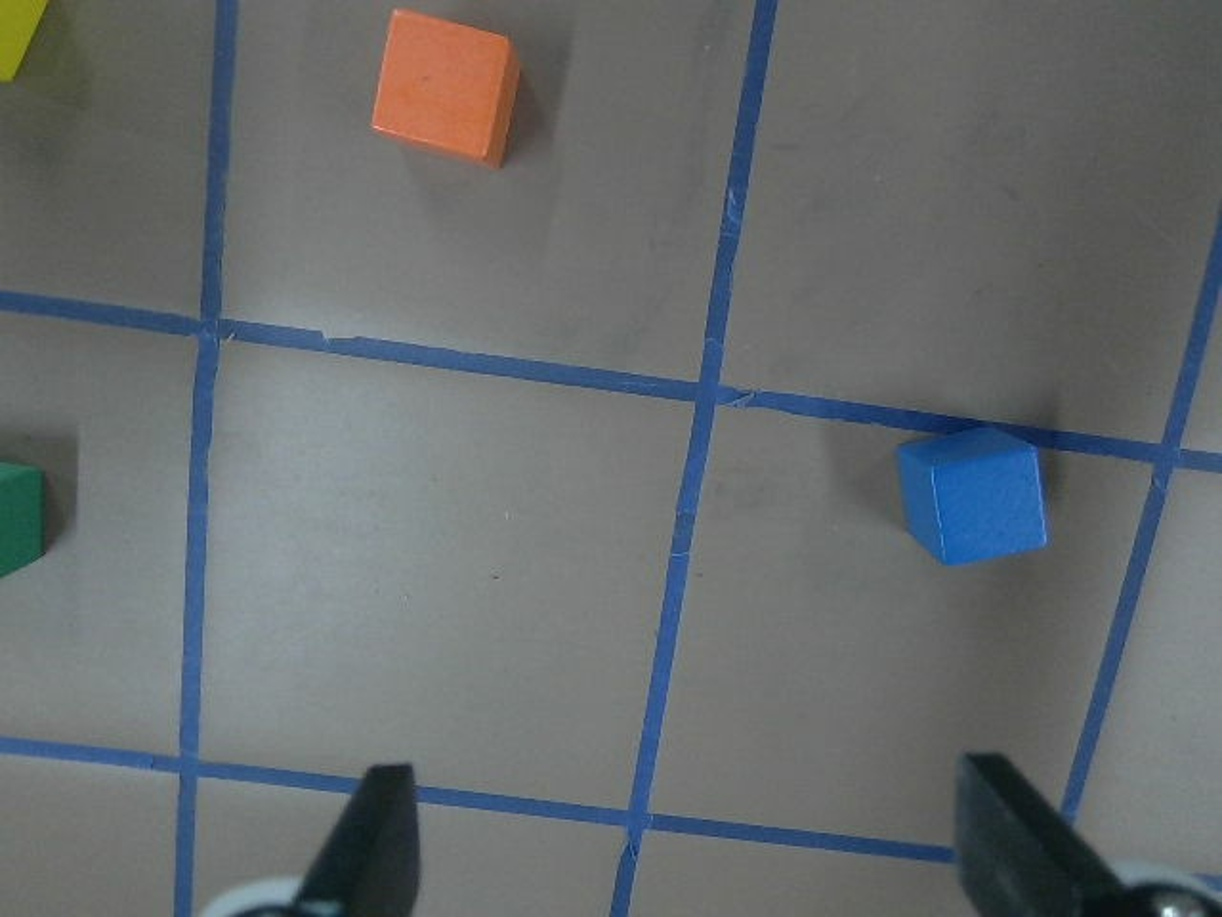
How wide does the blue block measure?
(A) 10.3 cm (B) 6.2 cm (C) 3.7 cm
B
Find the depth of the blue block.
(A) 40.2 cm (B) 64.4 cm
A
